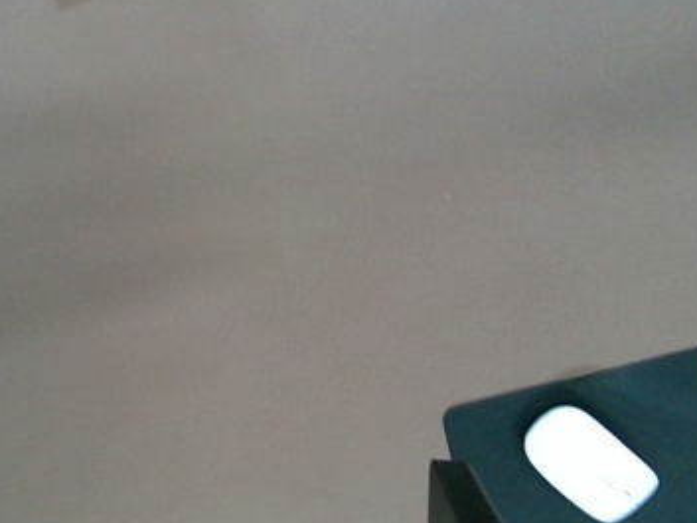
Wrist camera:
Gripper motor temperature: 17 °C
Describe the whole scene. A plain greyish-beige surface fills most of the view. In the lower right corner, a white computer mouse rests on a dark mat with rounded corners. A black object juts in from the bottom edge beside the mat.
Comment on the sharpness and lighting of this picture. The picture is rather soft and grainy, with dim, muted lighting.
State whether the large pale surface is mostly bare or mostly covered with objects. Mostly bare
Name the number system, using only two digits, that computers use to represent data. Binary
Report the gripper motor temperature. The gripper motor temperature is 17 °C.
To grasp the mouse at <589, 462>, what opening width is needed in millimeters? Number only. 56
